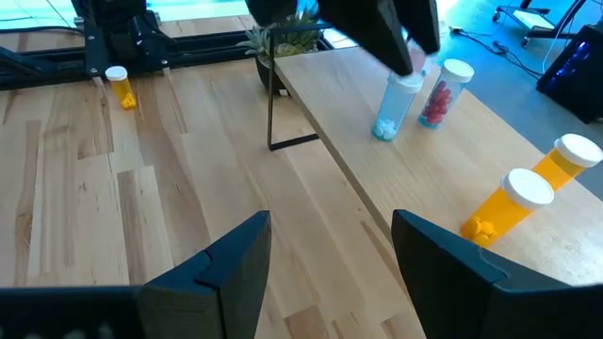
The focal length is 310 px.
> If the image is read out row by row starting from the top, is the yellow medicine bottle at (116,73) reached before the white cap at (578,150)?
yes
> If you stuck a marker halfway between the white cap at (578,150) and the yellow medicine bottle at (116,73), which side of the marker would the white cap at (578,150) be on, right or left?
right
> Suppose this picture is shown in a mirrored, selfie-style preview. Does the yellow medicine bottle at (116,73) appear on the right or left side of the white cap at (578,150)?
right
